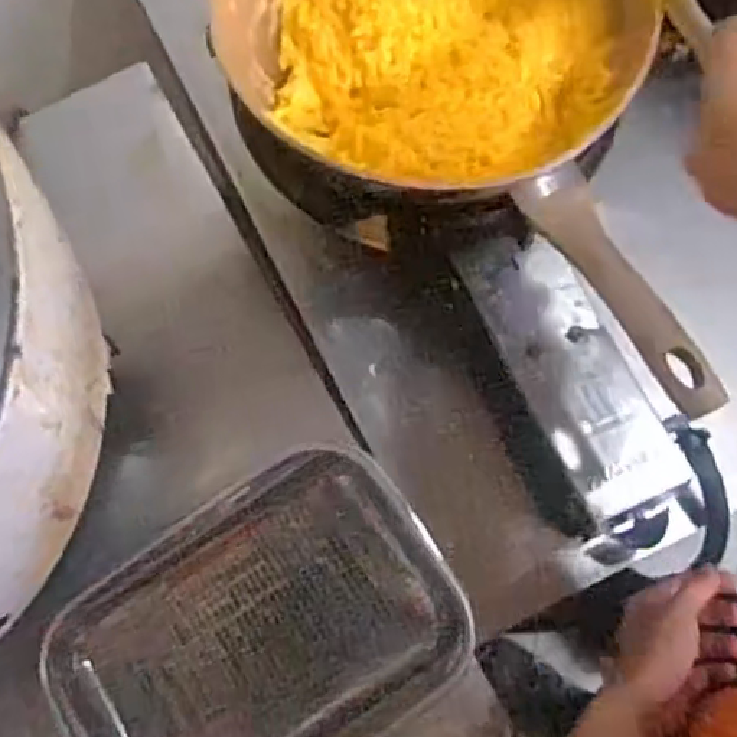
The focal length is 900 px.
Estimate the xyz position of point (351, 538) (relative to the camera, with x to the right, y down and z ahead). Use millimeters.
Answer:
(-13, 133, 699)

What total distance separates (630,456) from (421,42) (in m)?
0.335

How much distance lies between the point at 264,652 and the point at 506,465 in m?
0.236

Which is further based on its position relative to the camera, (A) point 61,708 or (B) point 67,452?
(A) point 61,708

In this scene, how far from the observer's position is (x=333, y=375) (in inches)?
28.60

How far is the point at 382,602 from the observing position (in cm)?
68.8

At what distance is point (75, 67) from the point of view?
38.53 inches

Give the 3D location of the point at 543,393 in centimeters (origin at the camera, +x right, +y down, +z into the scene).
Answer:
(13.0, 1.8, 66.7)

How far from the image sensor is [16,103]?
3.150 feet

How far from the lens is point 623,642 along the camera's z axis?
63.9 cm

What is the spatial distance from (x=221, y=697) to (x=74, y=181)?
18.23 inches

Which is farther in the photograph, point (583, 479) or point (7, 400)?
point (583, 479)

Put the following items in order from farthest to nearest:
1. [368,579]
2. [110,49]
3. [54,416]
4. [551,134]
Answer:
[110,49], [368,579], [551,134], [54,416]

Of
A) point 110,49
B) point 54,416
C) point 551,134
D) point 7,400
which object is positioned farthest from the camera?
point 110,49

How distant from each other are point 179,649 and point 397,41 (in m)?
0.480

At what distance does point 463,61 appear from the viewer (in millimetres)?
642

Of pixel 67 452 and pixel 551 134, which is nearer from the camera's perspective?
pixel 67 452

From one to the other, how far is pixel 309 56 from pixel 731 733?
55.0 cm

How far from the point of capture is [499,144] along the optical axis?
0.625m

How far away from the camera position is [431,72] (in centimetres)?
64.0

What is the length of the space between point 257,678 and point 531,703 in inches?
8.16

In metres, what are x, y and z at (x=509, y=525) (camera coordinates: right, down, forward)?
(0.107, 0.119, 0.680)

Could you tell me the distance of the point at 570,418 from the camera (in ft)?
2.175
